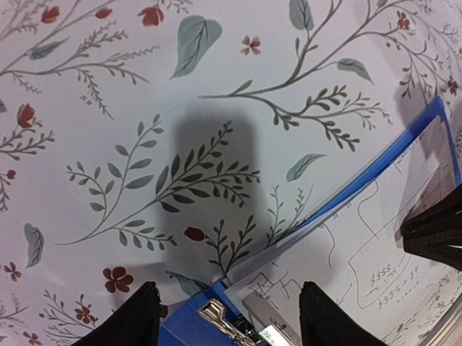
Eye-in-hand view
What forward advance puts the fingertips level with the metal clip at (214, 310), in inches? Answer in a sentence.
The along-axis distance from the fingertips to the metal clip at (214, 310) works out to 0.4 in.

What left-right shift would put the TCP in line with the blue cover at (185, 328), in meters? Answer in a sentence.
Seen from the wrist camera, the blue cover at (185, 328) is offset from the fingertips by 0.025 m left.

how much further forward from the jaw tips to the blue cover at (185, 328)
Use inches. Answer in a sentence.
Along the gripper's pointing direction, the blue cover at (185, 328) lies ahead of the fingertips by 0.2 in.

